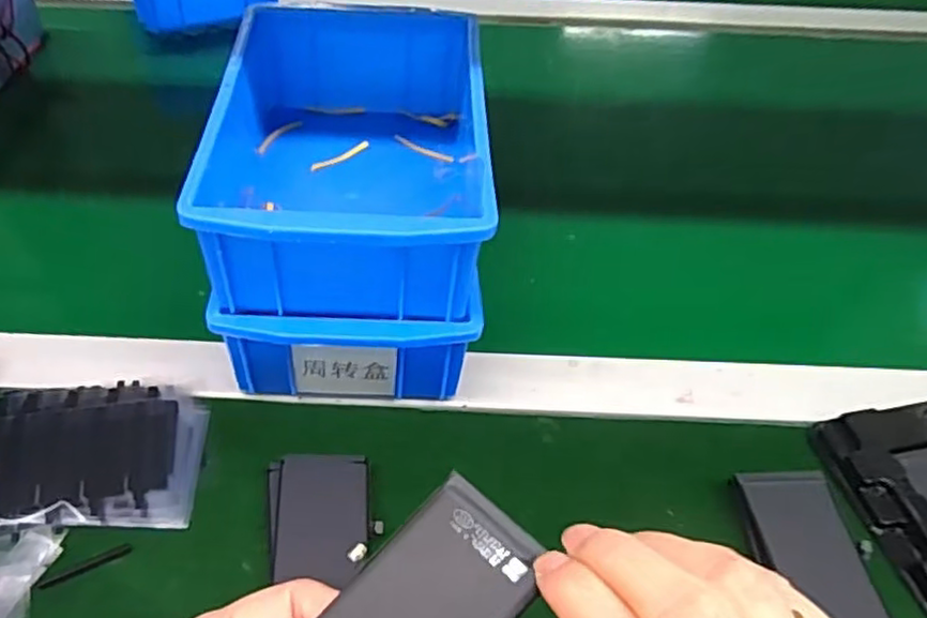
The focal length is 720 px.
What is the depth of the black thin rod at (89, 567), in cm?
33.3
